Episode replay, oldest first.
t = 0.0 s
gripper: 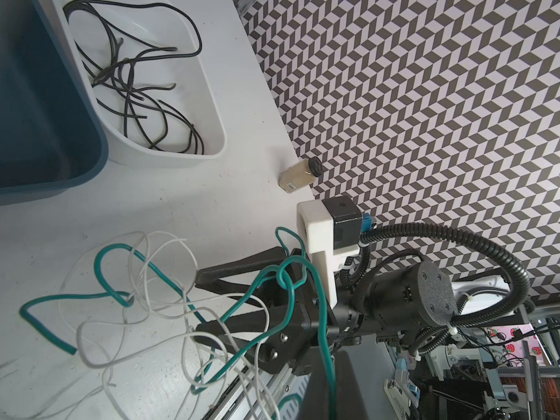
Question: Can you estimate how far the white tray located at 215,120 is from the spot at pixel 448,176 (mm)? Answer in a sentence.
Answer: The vector from the spot at pixel 448,176 to the white tray located at 215,120 has a length of 524 millimeters.

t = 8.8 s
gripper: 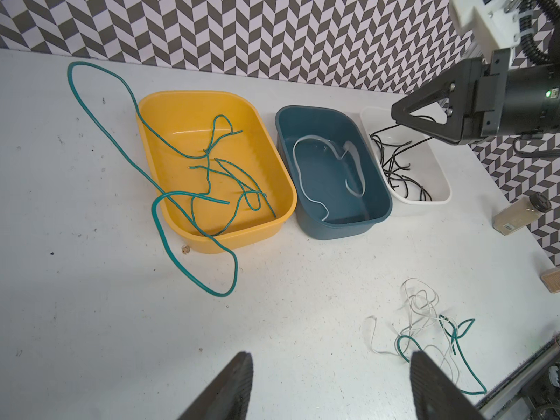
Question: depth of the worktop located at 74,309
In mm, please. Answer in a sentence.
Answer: The camera depth at the worktop located at 74,309 is 298 millimeters.

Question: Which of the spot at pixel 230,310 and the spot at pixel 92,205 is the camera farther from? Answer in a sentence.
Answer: In terms of distance to the camera, between the spot at pixel 230,310 and the spot at pixel 92,205 the larger belongs to the spot at pixel 92,205.

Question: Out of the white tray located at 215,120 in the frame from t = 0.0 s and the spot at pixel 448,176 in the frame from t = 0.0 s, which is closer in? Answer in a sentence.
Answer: Between the spot at pixel 448,176 in the frame from t = 0.0 s and the white tray located at 215,120 in the frame from t = 0.0 s, the nearer to the camera turns out to be the white tray located at 215,120 in the frame from t = 0.0 s.

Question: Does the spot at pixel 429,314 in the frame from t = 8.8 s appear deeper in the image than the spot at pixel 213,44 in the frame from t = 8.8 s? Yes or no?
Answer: no

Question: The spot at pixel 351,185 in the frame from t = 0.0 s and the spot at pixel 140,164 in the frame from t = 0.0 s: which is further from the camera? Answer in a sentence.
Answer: Of the spot at pixel 351,185 in the frame from t = 0.0 s and the spot at pixel 140,164 in the frame from t = 0.0 s, the one farther from the camera is the spot at pixel 351,185 in the frame from t = 0.0 s.

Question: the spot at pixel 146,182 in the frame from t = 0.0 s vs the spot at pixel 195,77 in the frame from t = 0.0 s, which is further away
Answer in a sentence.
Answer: Between the spot at pixel 146,182 in the frame from t = 0.0 s and the spot at pixel 195,77 in the frame from t = 0.0 s, the more distant from the lens is the spot at pixel 195,77 in the frame from t = 0.0 s.

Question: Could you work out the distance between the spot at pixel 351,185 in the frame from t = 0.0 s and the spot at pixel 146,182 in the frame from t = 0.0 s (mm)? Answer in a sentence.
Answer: As the crow flies, the spot at pixel 351,185 in the frame from t = 0.0 s to the spot at pixel 146,182 in the frame from t = 0.0 s is 487 millimeters.

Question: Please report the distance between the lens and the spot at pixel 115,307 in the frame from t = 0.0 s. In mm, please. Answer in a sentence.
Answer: The distance from the camera to the spot at pixel 115,307 in the frame from t = 0.0 s comes out to 305 millimeters.

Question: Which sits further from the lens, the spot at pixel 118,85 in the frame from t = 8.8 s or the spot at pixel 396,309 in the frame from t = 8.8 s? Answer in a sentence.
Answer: Comparing the spot at pixel 118,85 in the frame from t = 8.8 s and the spot at pixel 396,309 in the frame from t = 8.8 s, the more distant object is the spot at pixel 118,85 in the frame from t = 8.8 s.

